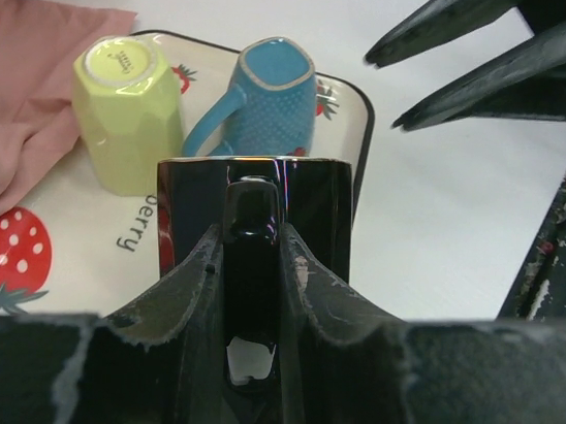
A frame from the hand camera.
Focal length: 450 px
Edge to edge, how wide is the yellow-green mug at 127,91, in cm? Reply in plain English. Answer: Side to side, the width of the yellow-green mug at 127,91 is about 7.0cm.
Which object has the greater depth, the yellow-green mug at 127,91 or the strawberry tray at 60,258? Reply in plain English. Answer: Looking at the yellow-green mug at 127,91 and the strawberry tray at 60,258, the one further back is the strawberry tray.
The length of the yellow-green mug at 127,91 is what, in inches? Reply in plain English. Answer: Lengthwise, the yellow-green mug at 127,91 comes in at around 4.9in.
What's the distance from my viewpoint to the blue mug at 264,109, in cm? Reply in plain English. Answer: The blue mug at 264,109 is at a depth of 31.9cm.
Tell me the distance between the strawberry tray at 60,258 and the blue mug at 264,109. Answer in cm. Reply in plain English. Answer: Going straight from the strawberry tray at 60,258 to the blue mug at 264,109 covers 19.0cm.
